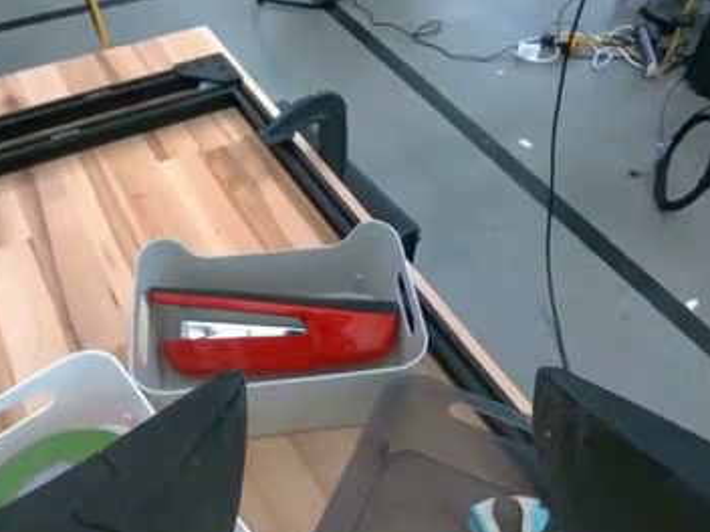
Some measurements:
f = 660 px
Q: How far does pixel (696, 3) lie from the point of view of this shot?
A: 2.38 m.
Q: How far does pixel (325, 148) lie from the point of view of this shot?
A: 0.71 m.
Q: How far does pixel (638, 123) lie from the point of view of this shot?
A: 2.22 m.
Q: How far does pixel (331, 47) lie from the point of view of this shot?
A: 2.48 m.
